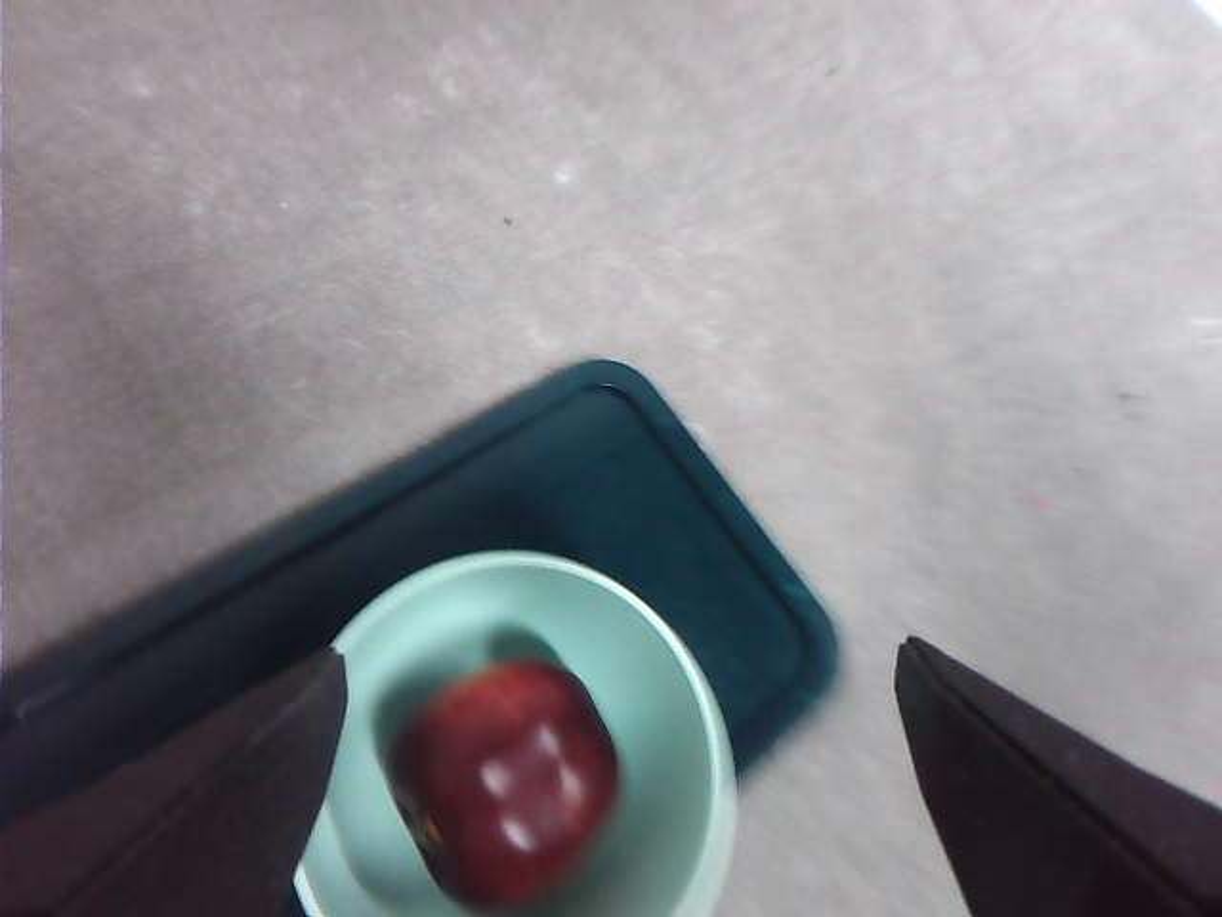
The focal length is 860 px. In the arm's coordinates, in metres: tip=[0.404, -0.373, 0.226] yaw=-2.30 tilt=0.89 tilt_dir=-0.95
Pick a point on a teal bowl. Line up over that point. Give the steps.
Teal bowl: at (468, 612)
Where the gripper would land: (502, 798)
Error right in the image ≈ -0.012 m
Error up in the image ≈ 0.057 m
Image right, in the arm's axes = (cos(yaw), sin(yaw)) = (cos(-2.30), sin(-2.30)) = (-0.666, -0.746)
Image up, in the arm's axes = (-sin(yaw), cos(yaw)) = (0.746, -0.666)
Move = error right × image right + error up × image up = -0.012 × (-0.666, -0.746) + 0.057 × (0.746, -0.666) = (0.051, -0.029) m
Goal = tip + move = (0.404, -0.373) + (0.051, -0.029) = (0.455, -0.402) m
Length of the move = √(0.051² + (-0.029)²) = 0.059 m
Lined up to begin with (within 0.02 m)? 0.059 ≥ 0.02, so no
